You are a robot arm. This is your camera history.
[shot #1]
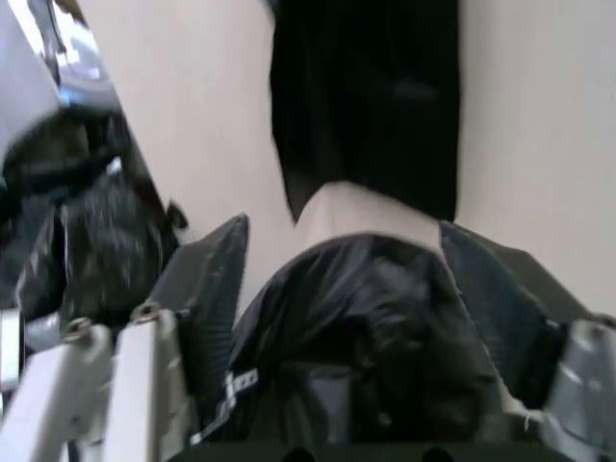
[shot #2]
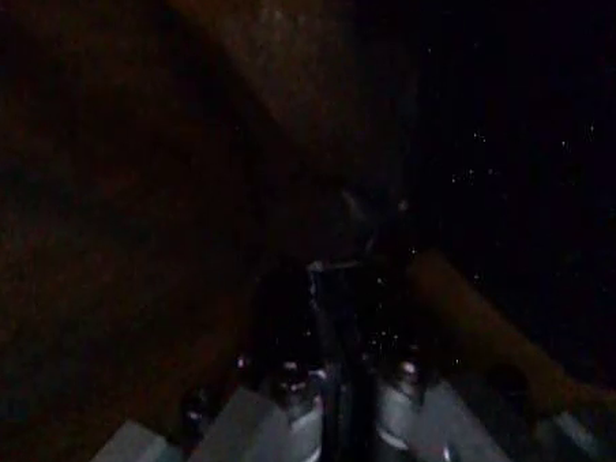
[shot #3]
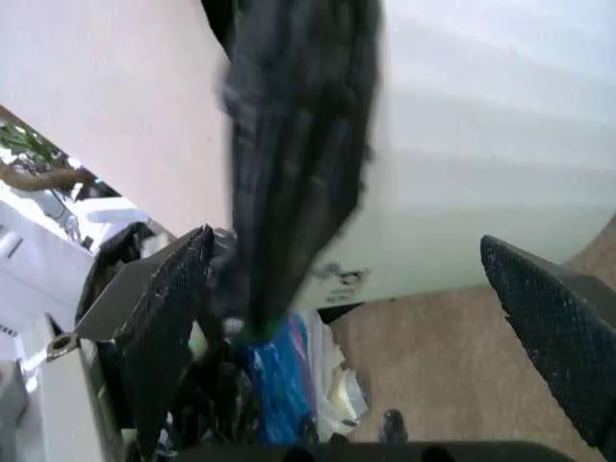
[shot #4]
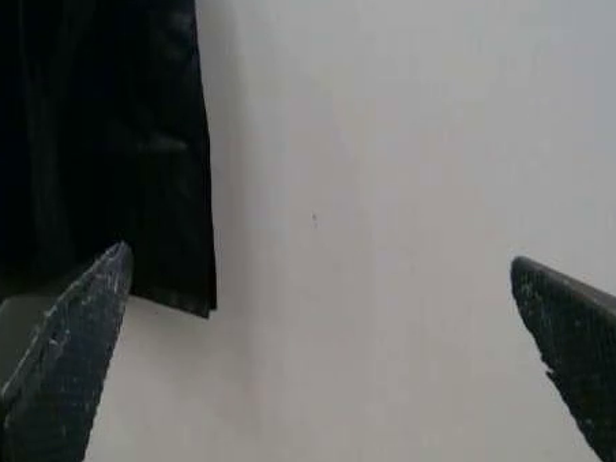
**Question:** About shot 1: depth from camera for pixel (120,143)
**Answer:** Looks like 96 centimetres.

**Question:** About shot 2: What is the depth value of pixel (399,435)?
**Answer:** It's roughly 9 centimetres from the lens.

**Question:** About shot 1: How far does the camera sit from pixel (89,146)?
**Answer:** Estimated at 91 centimetres.

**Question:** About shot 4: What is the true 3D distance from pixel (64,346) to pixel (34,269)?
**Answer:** roughly 45 centimetres

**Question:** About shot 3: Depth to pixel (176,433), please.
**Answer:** Its depth is about 62 centimetres.

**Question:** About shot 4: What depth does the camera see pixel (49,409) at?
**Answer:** Maybe 8 centimetres.

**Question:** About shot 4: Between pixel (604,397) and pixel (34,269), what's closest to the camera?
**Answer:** It looks like pixel (604,397) is nearer.

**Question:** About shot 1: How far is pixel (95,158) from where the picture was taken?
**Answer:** That's 87 centimetres.

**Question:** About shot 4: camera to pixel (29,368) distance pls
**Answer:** About 7 centimetres from the camera.

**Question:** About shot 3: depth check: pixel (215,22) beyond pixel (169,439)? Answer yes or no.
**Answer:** No.

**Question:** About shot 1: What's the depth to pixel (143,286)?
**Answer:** I'd say 69 centimetres.

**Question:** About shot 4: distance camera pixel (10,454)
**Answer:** Roughly 6 centimetres.

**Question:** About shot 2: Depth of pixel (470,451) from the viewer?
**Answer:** Maybe 8 centimetres.

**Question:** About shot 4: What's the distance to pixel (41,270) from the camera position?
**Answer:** Approximately 46 centimetres.

